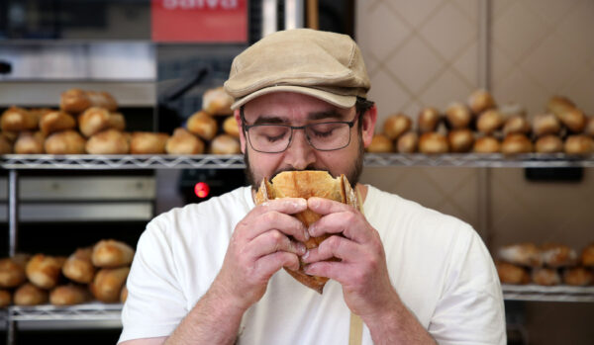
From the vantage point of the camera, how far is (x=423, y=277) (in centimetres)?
116

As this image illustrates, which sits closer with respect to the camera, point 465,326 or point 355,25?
point 465,326

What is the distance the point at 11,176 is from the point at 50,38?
701 millimetres

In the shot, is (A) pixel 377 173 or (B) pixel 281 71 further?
(A) pixel 377 173

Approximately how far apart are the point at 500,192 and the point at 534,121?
0.57m

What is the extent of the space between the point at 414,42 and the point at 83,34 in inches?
58.8

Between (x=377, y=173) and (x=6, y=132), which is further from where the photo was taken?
(x=377, y=173)

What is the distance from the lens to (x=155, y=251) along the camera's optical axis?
1.19m

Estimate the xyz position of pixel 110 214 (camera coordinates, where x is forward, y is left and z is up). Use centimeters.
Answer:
(237, 80, -18)

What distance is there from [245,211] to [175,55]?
50.8 inches

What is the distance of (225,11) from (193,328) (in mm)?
1664

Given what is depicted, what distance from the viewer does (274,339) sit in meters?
1.13

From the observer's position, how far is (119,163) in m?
2.00

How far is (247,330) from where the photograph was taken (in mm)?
1128

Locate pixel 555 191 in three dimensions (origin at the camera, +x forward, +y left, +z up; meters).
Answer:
(2.62, -1.22, -0.09)

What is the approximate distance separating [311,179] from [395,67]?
1.80m

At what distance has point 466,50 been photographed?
2.61m

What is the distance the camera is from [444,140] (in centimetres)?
207

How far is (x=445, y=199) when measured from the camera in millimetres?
2617

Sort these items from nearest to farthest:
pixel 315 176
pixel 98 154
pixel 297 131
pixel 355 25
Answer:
pixel 315 176, pixel 297 131, pixel 98 154, pixel 355 25

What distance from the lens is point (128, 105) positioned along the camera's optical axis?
244cm

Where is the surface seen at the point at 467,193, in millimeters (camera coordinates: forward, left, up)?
(2621, -805, -98)

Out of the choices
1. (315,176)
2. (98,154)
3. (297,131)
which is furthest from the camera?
(98,154)
